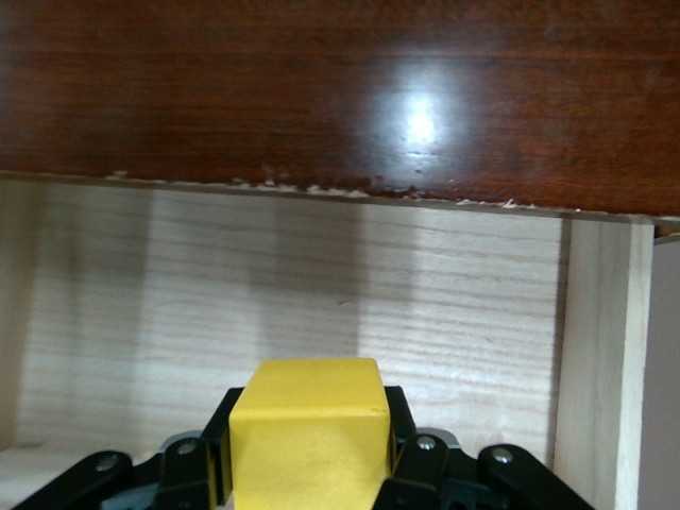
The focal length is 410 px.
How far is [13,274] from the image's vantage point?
229 mm

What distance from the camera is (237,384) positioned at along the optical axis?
0.229 m

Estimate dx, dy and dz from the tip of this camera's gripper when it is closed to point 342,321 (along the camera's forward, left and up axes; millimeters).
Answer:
(65, -11, 24)

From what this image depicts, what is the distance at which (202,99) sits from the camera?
0.494 ft

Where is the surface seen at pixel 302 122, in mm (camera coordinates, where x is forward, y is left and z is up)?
(149, 15, 49)

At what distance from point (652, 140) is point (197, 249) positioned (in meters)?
0.217

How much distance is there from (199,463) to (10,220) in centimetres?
20.4

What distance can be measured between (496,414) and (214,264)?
0.584 feet

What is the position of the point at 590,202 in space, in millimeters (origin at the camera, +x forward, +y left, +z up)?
(144, -88, 19)

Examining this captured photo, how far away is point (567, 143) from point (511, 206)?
31mm

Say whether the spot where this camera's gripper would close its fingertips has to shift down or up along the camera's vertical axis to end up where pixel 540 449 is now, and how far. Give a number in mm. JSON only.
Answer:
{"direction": "down", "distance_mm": 45}

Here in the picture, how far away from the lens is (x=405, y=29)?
152 millimetres

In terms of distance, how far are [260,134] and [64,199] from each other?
161 millimetres

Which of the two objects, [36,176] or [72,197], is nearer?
[36,176]

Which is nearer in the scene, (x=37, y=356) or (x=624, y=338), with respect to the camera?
(x=624, y=338)

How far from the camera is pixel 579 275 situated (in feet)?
0.711

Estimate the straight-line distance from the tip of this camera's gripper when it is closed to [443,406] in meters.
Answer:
0.093

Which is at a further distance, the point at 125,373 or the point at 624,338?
the point at 125,373

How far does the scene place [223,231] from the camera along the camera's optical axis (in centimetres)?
23.5

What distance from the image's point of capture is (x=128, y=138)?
5.89 inches

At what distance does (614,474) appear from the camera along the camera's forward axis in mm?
174

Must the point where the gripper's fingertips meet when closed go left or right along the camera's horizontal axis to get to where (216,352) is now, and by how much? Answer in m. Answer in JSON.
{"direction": "left", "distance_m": 0.060}

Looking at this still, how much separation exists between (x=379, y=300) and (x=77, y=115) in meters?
0.162

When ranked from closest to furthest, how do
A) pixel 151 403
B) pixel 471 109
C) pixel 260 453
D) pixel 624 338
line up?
pixel 260 453 → pixel 471 109 → pixel 624 338 → pixel 151 403

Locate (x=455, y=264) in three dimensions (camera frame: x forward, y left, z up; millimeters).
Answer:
(230, -63, -4)

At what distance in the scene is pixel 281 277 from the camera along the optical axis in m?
0.232

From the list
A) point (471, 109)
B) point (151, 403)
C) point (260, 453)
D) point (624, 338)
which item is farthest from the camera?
point (151, 403)
